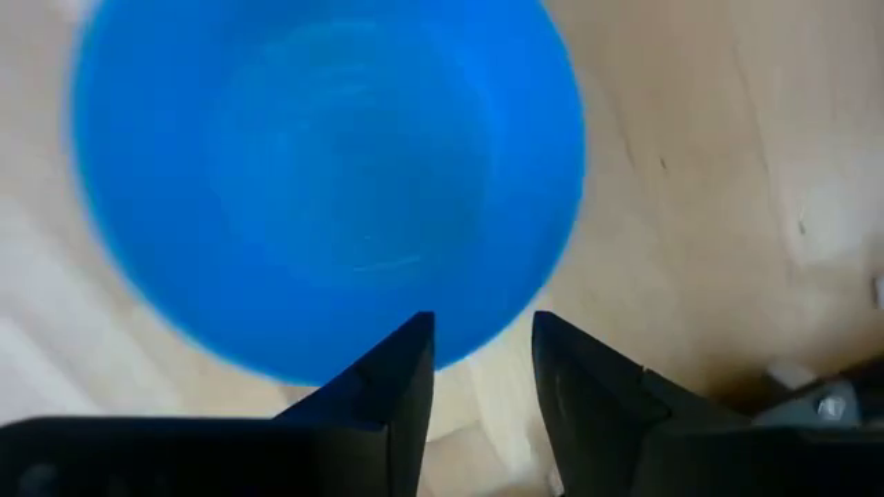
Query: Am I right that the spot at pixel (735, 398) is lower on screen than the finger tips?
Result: Yes.
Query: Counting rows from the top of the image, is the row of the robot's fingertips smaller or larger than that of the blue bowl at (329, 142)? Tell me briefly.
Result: The row number is larger for the robot's fingertips.
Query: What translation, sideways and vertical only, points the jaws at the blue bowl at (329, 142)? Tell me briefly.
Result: 4.9 centimetres left and 3.9 centimetres up should do it.
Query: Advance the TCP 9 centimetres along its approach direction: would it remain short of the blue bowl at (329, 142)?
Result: no
